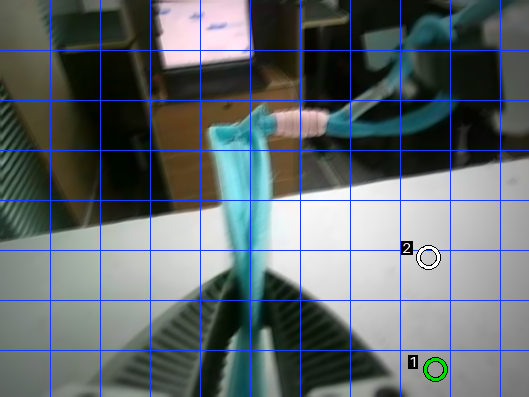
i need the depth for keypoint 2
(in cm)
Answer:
46.3
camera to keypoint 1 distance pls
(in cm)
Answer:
36.7
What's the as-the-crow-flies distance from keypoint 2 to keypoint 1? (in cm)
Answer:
13.9
